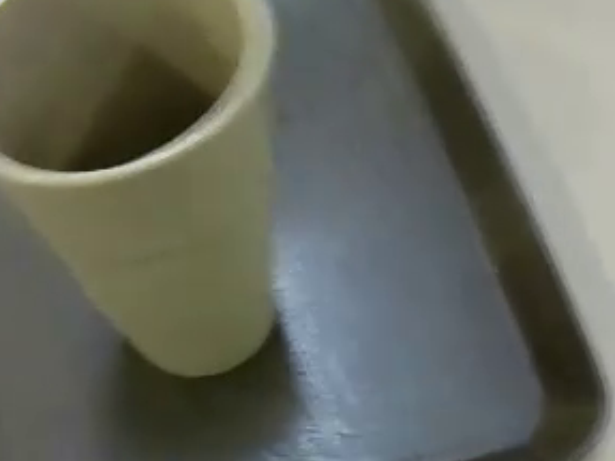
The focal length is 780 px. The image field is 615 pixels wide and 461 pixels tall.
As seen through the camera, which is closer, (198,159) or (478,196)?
(198,159)

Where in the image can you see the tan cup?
(136,166)

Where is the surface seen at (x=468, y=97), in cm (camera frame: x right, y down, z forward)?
(7.7, -6.5, 36.8)

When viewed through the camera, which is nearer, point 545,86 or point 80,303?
point 80,303

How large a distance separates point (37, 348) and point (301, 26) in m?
0.224

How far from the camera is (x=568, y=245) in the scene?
351mm

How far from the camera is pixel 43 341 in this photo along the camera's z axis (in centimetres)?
33.2

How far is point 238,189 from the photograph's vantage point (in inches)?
8.35

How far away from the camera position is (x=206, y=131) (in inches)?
7.14

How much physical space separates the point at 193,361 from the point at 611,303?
187mm

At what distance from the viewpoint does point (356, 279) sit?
341mm

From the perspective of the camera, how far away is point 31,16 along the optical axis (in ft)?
0.726

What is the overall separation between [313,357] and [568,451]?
11.2 cm

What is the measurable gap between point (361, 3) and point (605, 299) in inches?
8.57

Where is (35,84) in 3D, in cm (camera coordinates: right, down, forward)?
(-8.7, -4.7, 23.5)

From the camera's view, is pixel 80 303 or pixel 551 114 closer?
pixel 80 303

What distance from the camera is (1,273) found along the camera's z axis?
351 mm

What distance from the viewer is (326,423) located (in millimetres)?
307
